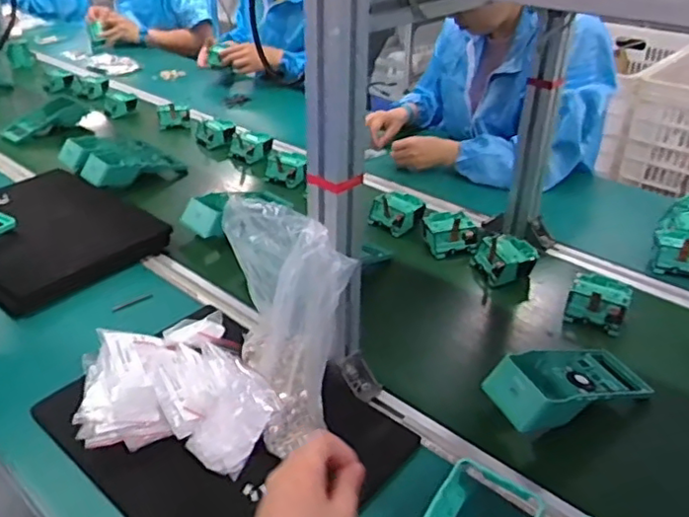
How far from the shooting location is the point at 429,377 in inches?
29.52

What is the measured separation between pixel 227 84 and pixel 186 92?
114mm

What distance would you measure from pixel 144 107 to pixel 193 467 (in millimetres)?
1146

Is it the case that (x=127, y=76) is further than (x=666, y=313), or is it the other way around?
(x=127, y=76)

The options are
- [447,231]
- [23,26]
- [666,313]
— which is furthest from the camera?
[23,26]

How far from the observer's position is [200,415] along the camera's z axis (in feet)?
2.011

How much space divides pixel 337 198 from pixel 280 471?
0.258 meters

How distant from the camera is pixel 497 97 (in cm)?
119.4

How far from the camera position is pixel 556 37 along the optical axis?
32.28 inches

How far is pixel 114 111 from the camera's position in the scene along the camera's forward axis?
1467 mm

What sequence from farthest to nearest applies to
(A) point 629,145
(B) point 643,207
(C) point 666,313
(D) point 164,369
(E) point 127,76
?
(E) point 127,76 → (A) point 629,145 → (B) point 643,207 → (C) point 666,313 → (D) point 164,369

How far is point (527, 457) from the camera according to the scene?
632mm

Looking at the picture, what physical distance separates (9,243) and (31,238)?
0.100ft

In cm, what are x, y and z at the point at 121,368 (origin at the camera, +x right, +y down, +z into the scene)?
(-22.8, 11.3, 63.0)

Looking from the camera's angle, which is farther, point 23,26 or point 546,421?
point 23,26

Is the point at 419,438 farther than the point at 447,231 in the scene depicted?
No

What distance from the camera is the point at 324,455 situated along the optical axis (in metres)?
0.434

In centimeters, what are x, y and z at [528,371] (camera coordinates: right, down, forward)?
(21.4, 13.1, 71.6)

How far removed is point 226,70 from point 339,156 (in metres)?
1.220

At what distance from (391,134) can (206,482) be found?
2.884 ft

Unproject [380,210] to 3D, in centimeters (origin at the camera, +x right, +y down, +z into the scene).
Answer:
(6.0, -8.1, 102.6)

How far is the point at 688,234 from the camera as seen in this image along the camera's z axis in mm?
913

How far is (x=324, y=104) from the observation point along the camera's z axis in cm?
54.9
